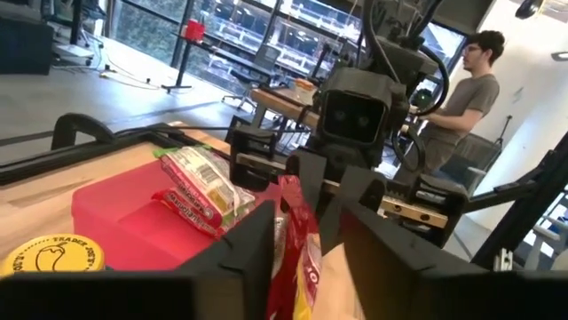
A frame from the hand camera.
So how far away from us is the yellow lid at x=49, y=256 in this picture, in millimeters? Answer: It's about 166 millimeters away.
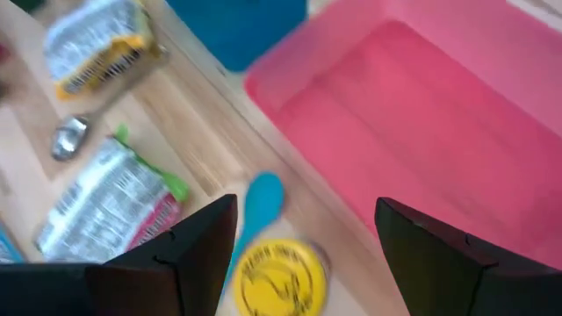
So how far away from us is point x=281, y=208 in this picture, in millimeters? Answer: It's about 264 millimeters away.
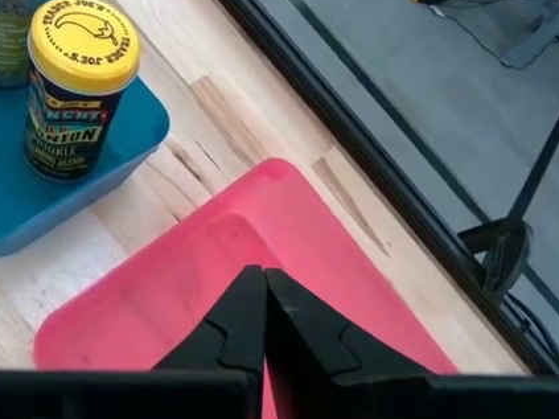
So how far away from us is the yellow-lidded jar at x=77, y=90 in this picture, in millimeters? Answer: It's about 183 millimeters away.
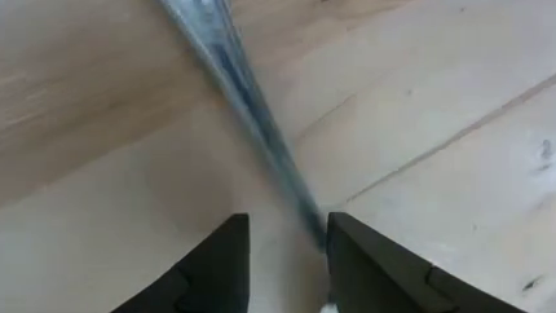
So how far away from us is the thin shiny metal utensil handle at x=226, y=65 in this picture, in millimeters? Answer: It's about 100 millimeters away.
